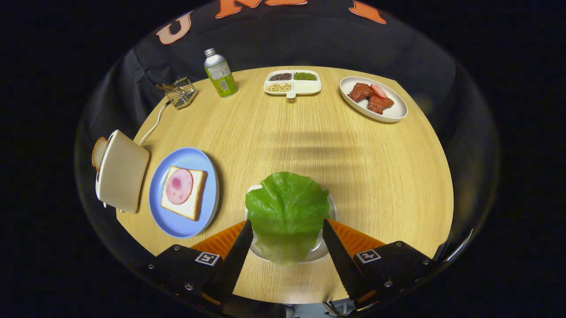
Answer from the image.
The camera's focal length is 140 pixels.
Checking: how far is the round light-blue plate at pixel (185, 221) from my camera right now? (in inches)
8.4
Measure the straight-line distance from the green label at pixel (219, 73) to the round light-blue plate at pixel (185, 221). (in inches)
16.3
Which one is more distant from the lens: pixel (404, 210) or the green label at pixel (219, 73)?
green label at pixel (219, 73)
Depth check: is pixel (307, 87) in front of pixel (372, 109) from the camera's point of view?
No
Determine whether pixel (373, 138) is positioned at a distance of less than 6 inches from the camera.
No
